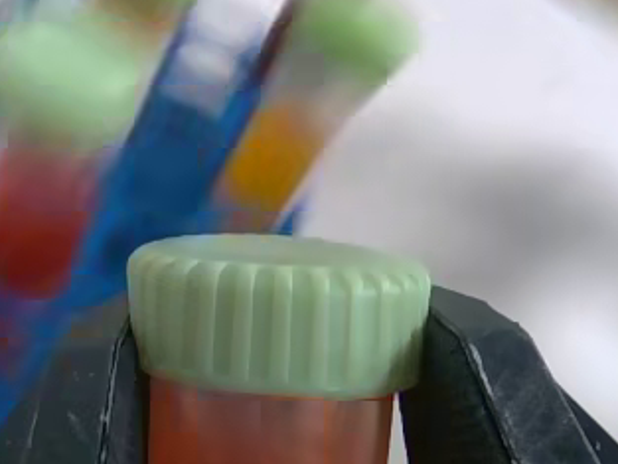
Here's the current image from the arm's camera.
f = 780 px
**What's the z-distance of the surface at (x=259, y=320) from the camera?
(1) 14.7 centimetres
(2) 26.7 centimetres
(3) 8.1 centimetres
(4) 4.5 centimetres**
(3)

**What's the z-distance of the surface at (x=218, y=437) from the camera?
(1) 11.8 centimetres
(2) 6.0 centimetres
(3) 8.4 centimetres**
(3)

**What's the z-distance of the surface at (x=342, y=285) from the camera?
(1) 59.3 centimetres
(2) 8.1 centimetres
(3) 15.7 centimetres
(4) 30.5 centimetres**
(2)

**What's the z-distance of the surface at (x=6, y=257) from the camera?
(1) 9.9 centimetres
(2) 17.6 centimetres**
(2)

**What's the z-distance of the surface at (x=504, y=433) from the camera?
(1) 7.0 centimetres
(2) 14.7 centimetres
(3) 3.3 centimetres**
(1)

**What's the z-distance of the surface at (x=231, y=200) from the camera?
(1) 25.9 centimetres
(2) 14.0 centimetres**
(1)

